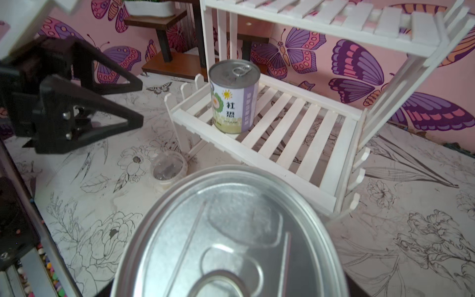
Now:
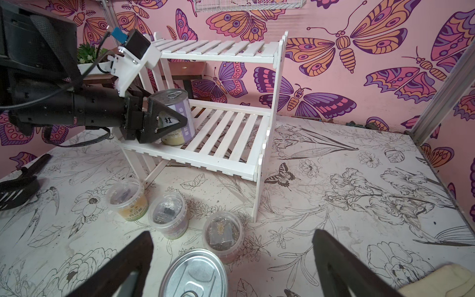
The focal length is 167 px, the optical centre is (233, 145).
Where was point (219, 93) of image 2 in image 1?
[279, 64]
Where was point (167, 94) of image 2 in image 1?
[232, 67]
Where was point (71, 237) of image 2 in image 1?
[116, 193]
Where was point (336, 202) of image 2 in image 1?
[412, 253]
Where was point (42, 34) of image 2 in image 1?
moved
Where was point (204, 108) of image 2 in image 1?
[267, 87]
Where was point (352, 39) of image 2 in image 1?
out of view
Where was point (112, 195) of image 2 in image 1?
[156, 165]
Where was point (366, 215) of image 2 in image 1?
[453, 286]
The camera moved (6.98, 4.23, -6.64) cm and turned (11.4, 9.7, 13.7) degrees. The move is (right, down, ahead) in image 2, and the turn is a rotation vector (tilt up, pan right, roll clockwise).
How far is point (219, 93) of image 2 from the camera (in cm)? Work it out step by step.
In image 1: (279, 64)
Lens distortion: small, but non-square pixels can throw off triangulation
Depth by eye ~ 75.6 cm
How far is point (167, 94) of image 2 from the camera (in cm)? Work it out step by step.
In image 1: (232, 67)
Lens distortion: small, but non-square pixels can throw off triangulation
Depth by eye ~ 32.8 cm
